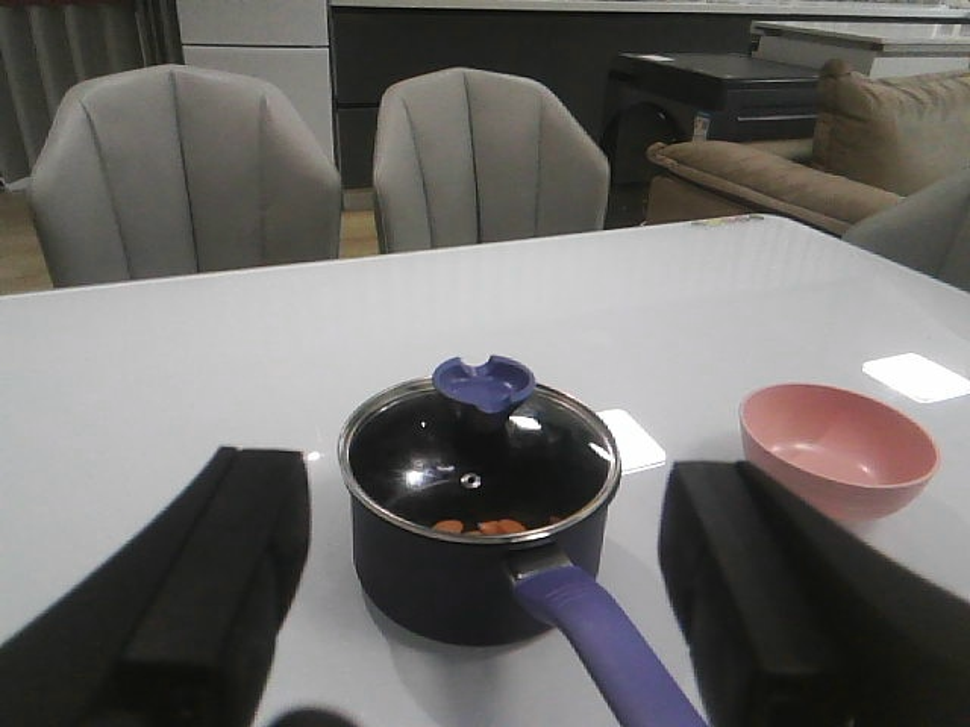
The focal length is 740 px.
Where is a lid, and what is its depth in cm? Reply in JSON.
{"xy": [478, 462], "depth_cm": 43.5}
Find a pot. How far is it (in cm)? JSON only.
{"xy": [472, 568], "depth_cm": 39.2}
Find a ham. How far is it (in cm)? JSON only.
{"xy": [482, 527], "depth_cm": 40.0}
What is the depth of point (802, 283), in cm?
95.8
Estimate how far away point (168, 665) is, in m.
0.069
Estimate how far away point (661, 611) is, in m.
0.460
